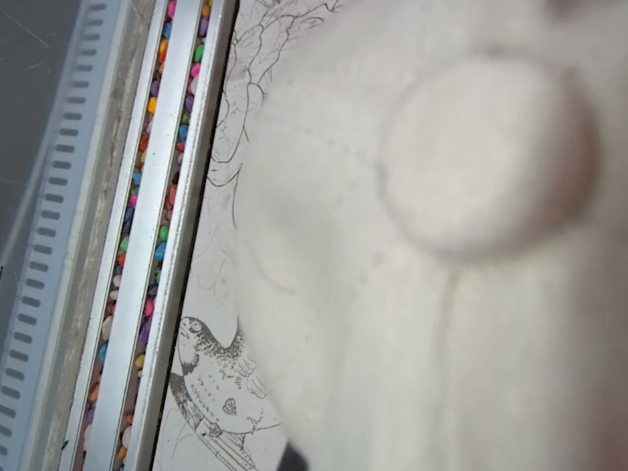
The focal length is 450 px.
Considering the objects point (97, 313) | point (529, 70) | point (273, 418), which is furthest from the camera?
point (97, 313)

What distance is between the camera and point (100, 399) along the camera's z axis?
295 mm

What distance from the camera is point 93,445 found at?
29.4 centimetres

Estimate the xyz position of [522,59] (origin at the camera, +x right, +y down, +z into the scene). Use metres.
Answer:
(0.025, -0.020, 0.052)

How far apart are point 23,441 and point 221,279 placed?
171 millimetres

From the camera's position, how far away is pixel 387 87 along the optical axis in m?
0.06

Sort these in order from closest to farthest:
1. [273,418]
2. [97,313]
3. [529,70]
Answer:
[529,70]
[273,418]
[97,313]

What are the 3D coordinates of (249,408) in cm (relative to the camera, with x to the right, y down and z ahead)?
(-3.4, 8.4, 25.4)

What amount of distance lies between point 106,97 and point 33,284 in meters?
0.13

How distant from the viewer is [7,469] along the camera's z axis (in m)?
0.32

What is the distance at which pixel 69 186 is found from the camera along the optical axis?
31.7 cm

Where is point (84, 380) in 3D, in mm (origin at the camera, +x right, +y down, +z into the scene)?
(-143, 82, 301)

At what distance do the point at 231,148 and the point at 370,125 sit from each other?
0.725 ft

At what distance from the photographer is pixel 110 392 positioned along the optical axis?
0.958ft

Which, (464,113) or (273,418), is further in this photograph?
(273,418)

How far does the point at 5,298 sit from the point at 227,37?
0.756ft

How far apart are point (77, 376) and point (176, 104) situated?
0.17m

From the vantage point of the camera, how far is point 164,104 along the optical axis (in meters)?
0.29

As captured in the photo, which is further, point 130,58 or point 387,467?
point 130,58

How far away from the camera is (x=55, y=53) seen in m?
0.33

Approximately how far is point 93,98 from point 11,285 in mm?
135

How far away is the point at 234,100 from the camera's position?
0.27 m
